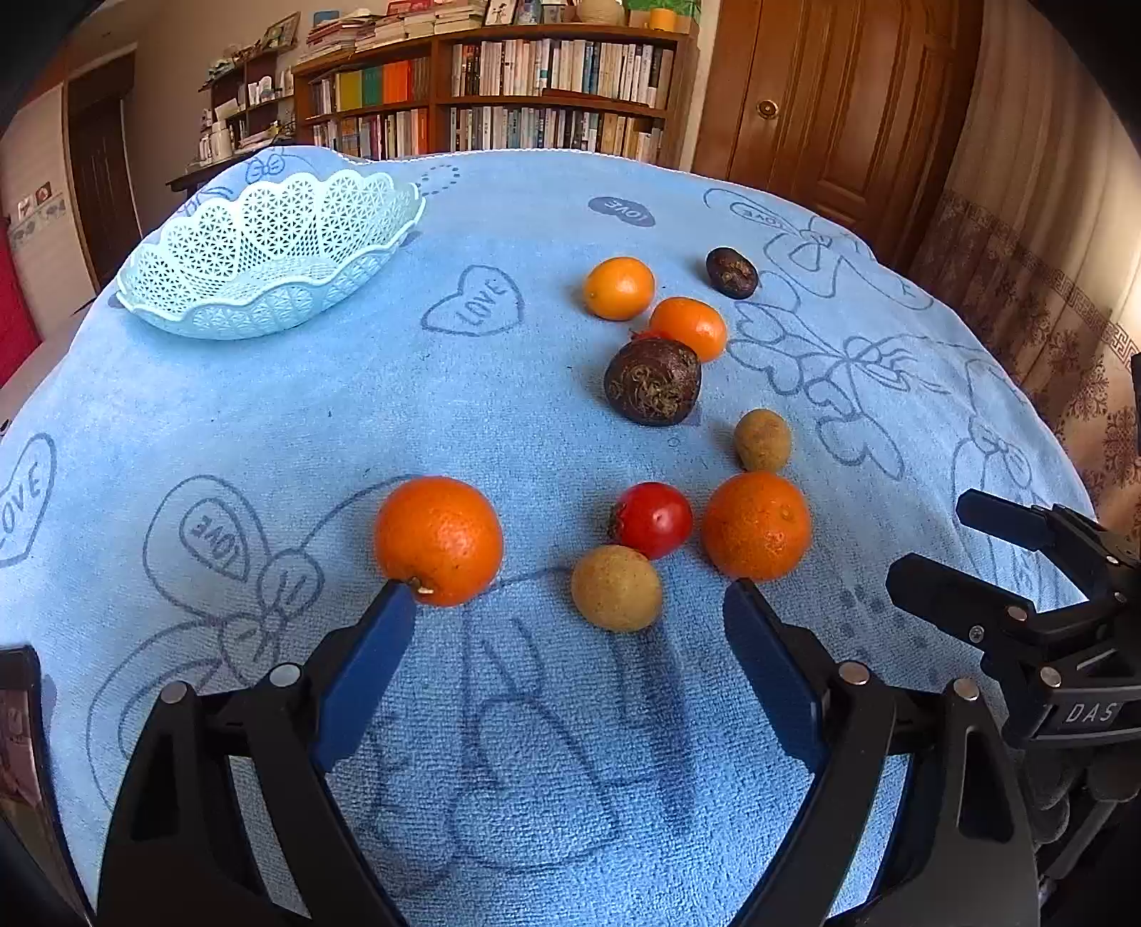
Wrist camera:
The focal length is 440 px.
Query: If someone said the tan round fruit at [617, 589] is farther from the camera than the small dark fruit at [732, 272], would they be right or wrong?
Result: wrong
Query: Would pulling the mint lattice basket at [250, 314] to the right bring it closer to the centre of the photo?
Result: yes
